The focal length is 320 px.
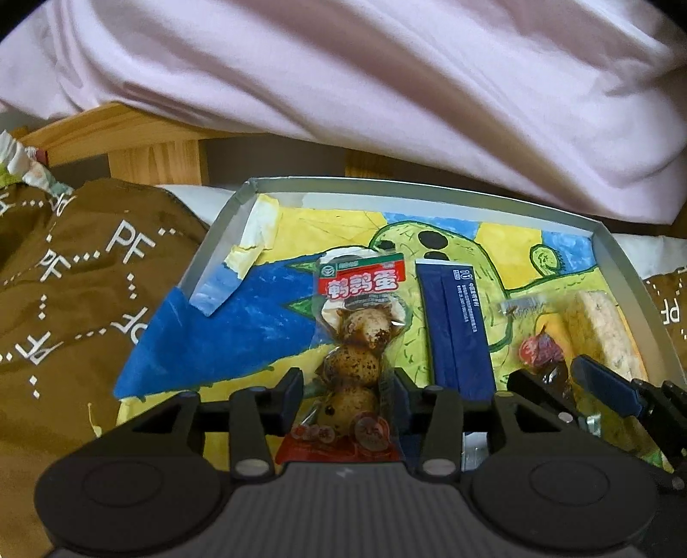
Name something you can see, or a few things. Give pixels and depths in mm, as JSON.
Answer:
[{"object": "pale rice cracker bar", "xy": [605, 335], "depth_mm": 156}, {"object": "dark blue sachet", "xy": [457, 326], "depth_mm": 191}, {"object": "shallow grey box", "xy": [429, 191], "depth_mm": 258}]

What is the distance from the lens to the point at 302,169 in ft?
0.924

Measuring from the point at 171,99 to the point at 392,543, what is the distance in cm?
31.1

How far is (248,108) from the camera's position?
0.217m

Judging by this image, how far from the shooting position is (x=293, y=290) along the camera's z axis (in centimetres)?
21.9

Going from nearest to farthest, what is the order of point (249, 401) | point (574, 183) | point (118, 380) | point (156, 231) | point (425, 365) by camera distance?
point (249, 401)
point (118, 380)
point (425, 365)
point (156, 231)
point (574, 183)

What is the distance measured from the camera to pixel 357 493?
0.052 m

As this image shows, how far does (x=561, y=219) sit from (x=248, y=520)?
32.8 centimetres

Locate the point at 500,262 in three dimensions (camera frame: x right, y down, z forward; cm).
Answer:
(12.8, -2.9, 24.1)

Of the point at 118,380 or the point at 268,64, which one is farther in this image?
the point at 268,64

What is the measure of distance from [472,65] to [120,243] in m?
0.304

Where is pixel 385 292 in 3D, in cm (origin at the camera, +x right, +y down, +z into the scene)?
(2.7, -0.4, 21.6)

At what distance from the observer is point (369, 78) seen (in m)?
0.205

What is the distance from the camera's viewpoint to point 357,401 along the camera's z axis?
135 mm

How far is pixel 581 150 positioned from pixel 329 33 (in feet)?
0.836

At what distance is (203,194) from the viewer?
0.251 metres

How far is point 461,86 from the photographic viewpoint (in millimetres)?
188

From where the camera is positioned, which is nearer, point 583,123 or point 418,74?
point 418,74
